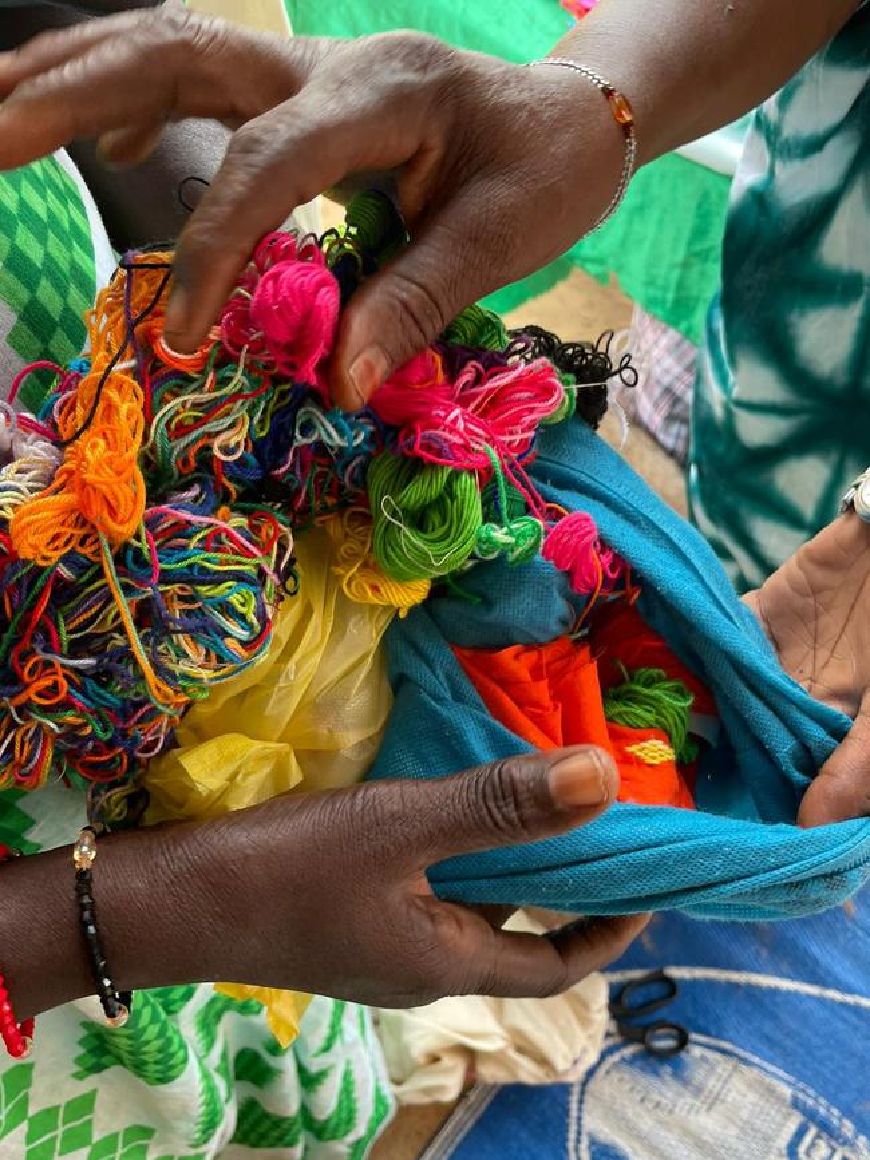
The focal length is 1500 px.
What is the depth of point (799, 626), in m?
0.626
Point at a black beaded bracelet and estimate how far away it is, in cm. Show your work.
Pixel: (91, 933)
Endpoints: (80, 834), (115, 1026)
Size in the image = √((115 − 80)² + (1026 − 834)²) = 195 px
Physical size ≈ 6.0 cm
Distance from the camera = focal length × physical size ÷ size in the image = 1500 × 6.0 ÷ 195 = 46.2 cm
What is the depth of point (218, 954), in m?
0.465
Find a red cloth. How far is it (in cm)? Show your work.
Pixel: (569, 712)
Endpoints: (457, 648), (692, 803)
Size in the image = √((692 − 457)² + (803 − 648)²) = 282 px
Physical size ≈ 9.6 cm
Distance from the camera = focal length × physical size ÷ size in the image = 1500 × 9.6 ÷ 282 = 51.1 cm
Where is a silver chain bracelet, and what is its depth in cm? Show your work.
Pixel: (620, 119)
Endpoints: (584, 64), (621, 202)
Size in the image = √((621 − 584)² + (202 − 64)²) = 143 px
Physical size ≈ 4.8 cm
Distance from the camera = focal length × physical size ÷ size in the image = 1500 × 4.8 ÷ 143 = 50.3 cm
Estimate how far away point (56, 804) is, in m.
0.506
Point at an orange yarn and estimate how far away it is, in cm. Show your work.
Pixel: (95, 442)
Endpoints: (55, 562), (154, 254)
Size in the image = √((154 − 55)² + (562 − 254)²) = 324 px
Physical size ≈ 9.0 cm
Distance from the camera = focal length × physical size ÷ size in the image = 1500 × 9.0 ÷ 324 = 41.7 cm
